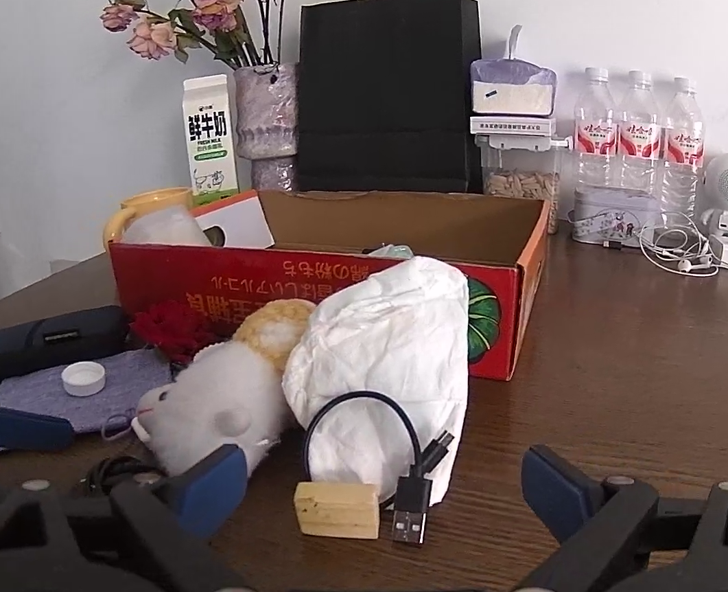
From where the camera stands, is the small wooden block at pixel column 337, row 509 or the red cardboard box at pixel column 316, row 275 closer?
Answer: small wooden block
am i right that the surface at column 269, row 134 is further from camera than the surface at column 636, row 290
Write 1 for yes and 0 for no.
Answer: 1
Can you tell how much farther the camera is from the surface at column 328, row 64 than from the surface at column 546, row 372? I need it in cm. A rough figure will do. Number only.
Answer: 38
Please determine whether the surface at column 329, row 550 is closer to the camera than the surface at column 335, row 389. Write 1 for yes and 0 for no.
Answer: 1
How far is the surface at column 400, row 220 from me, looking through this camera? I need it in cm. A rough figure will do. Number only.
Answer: 52
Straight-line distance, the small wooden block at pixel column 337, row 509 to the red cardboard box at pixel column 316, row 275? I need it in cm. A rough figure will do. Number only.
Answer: 16
